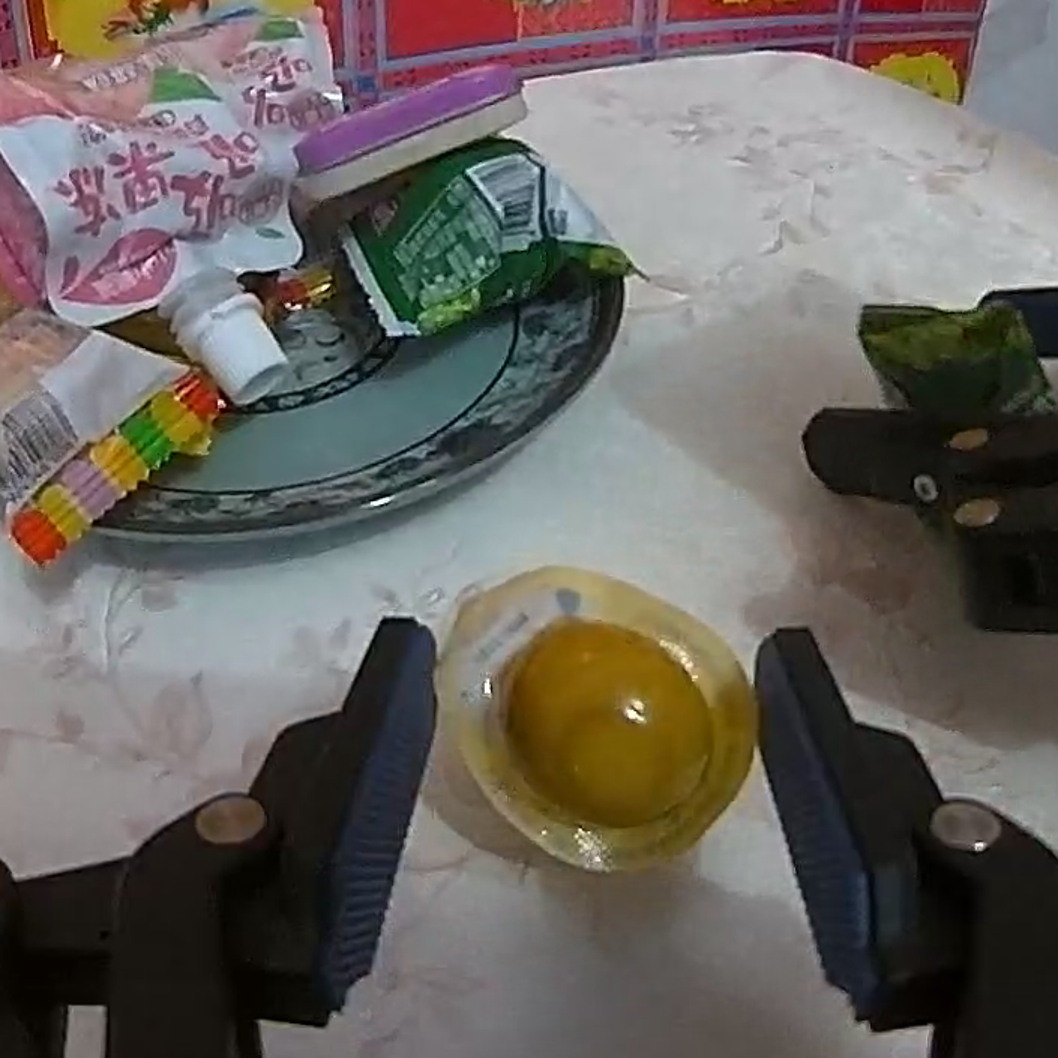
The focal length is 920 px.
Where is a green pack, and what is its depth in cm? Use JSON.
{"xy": [462, 249], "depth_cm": 20.2}
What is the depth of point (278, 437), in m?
0.194
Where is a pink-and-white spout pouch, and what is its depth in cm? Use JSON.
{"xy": [132, 212], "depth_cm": 17.1}
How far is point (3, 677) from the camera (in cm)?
14.2
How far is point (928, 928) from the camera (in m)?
0.068
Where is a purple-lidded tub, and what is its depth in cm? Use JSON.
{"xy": [417, 137], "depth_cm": 20.1}
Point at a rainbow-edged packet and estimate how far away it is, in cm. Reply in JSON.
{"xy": [72, 437], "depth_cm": 14.5}
